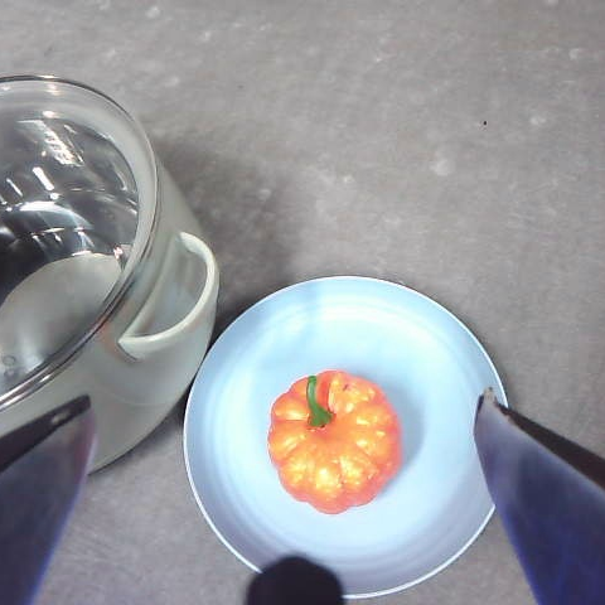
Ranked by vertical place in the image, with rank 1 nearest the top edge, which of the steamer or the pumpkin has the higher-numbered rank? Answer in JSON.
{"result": "the pumpkin"}
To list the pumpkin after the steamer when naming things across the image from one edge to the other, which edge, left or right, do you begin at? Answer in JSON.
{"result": "left"}
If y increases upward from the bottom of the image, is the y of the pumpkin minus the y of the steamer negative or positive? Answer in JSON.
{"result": "negative"}
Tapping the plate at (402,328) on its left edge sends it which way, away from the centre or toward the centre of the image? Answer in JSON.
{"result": "away from the centre"}
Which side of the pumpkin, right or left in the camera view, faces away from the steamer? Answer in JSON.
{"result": "right"}
